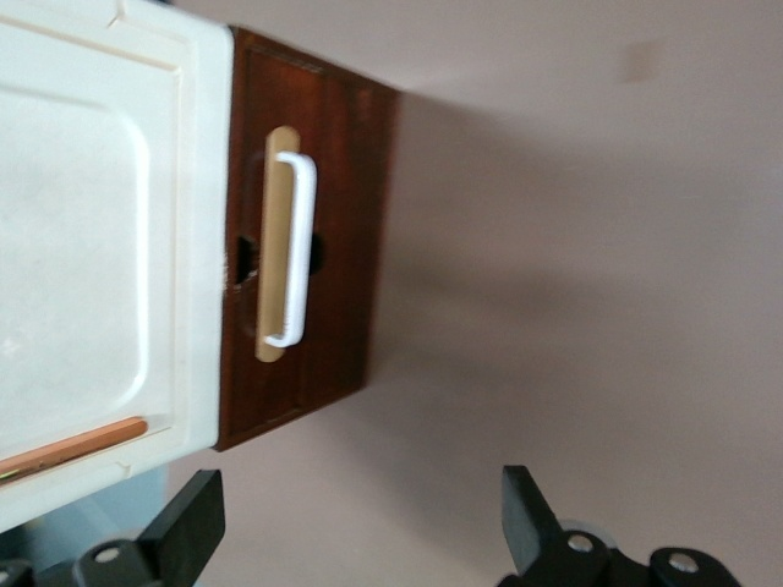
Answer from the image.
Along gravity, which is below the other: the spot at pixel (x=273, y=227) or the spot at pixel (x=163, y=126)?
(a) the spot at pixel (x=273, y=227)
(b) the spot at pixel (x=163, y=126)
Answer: (a)
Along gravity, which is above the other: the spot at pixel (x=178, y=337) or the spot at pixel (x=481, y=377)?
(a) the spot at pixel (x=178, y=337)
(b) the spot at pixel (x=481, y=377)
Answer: (a)
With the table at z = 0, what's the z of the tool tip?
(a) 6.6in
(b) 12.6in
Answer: (b)
